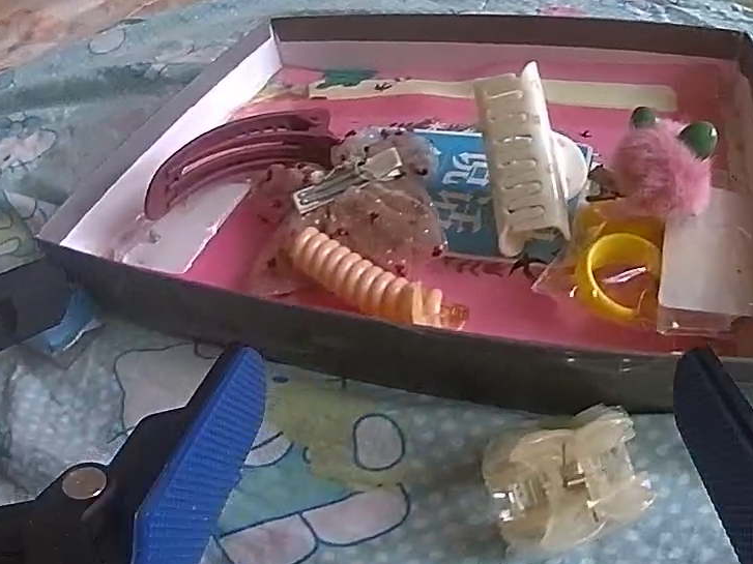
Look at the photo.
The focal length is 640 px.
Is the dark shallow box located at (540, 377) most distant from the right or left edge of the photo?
left
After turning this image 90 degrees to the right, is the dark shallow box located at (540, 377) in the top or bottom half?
bottom
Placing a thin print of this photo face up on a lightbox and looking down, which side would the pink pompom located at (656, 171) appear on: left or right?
right
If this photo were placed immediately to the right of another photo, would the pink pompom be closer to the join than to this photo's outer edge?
no
